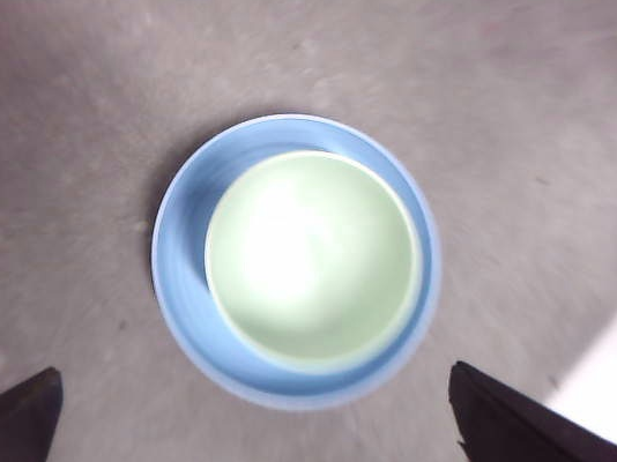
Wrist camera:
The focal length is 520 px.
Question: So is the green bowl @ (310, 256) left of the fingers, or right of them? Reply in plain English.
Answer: Confirmed: right.

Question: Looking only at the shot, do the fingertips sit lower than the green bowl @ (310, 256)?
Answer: Yes.

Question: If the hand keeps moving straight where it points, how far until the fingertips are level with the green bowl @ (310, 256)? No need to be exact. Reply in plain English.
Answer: 10in from the fingertips.

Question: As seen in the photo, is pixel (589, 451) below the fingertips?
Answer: Yes.

